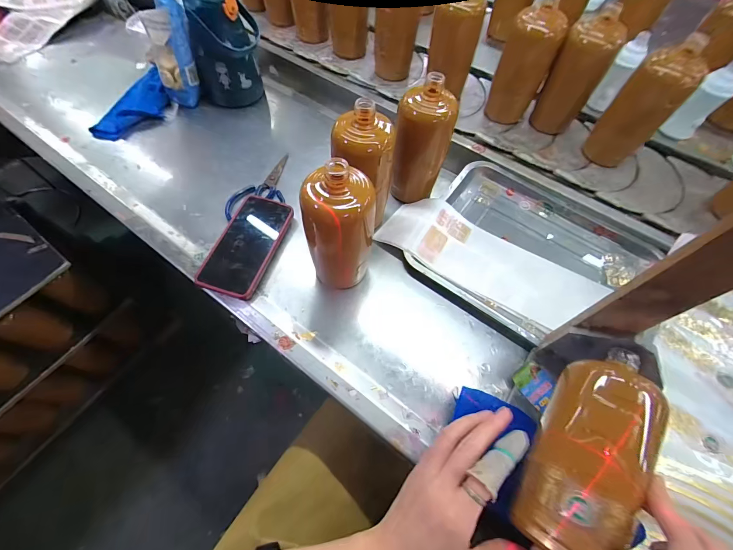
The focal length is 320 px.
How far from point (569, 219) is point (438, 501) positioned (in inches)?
19.03

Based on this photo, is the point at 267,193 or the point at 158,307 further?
the point at 158,307

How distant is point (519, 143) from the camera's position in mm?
596

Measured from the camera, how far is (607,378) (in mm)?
284

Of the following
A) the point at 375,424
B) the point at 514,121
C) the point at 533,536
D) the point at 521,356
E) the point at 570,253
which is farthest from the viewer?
the point at 514,121

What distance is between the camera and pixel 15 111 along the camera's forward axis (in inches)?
24.65

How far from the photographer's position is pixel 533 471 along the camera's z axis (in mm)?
282

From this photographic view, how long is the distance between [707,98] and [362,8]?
26.29 inches

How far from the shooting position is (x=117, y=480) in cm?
90.2

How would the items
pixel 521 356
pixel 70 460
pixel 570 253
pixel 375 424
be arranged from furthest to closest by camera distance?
pixel 70 460 > pixel 570 253 > pixel 521 356 > pixel 375 424

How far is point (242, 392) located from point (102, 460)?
388mm

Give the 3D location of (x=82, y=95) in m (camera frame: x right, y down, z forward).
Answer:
(-0.604, -0.382, 0.684)

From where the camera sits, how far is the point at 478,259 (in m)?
0.499

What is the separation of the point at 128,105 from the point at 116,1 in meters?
0.432

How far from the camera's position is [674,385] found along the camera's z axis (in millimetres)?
456

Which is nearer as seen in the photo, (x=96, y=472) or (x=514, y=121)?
(x=514, y=121)

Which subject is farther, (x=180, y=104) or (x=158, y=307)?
(x=158, y=307)

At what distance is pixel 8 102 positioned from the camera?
2.099 feet

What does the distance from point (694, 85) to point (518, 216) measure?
272 millimetres

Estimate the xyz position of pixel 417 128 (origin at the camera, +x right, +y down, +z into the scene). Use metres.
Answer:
(0.072, -0.207, 0.455)

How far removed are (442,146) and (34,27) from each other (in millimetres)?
1030

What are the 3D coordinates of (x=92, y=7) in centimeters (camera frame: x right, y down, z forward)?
(-68.6, -67.0, 80.6)

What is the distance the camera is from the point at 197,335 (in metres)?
1.022
